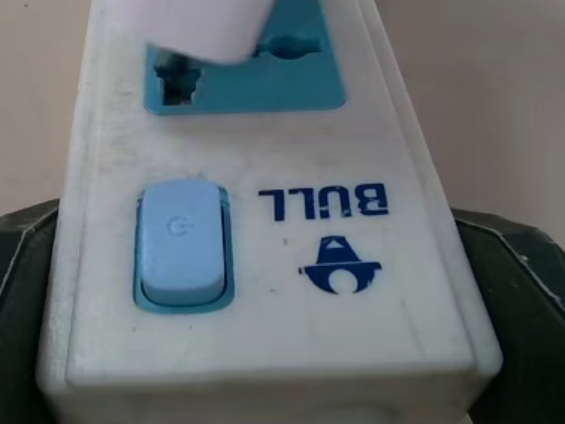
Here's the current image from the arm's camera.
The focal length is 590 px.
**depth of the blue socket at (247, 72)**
Around 0.096 m

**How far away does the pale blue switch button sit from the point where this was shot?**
Around 0.075 m

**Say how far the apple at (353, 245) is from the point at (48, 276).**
This photo doesn't show any apple.

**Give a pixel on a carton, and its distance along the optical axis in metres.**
This photo doesn't show any carton.

